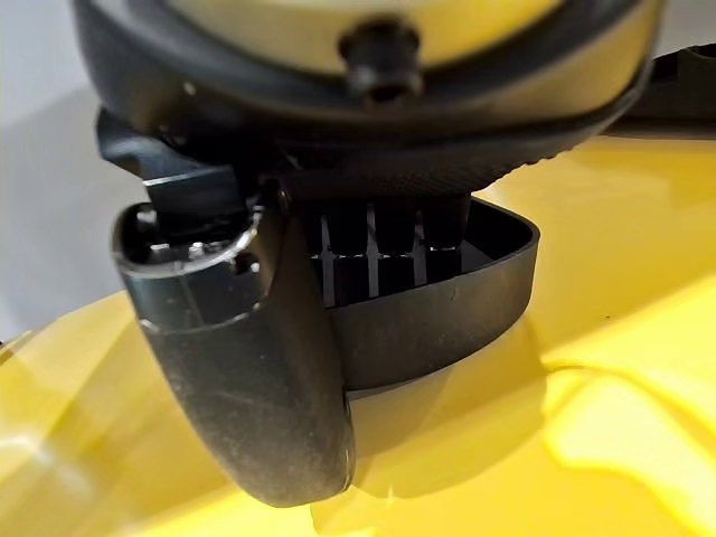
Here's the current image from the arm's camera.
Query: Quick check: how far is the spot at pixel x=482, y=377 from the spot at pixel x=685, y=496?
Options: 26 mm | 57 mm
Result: 57 mm
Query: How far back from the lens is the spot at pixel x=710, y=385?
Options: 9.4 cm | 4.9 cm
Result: 9.4 cm
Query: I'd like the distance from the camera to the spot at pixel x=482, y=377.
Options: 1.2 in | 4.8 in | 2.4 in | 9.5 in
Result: 4.8 in
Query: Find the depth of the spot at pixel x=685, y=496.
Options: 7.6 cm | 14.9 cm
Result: 7.6 cm
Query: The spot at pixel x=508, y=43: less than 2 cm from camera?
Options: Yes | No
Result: No
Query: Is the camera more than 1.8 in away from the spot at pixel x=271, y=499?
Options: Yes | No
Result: Yes
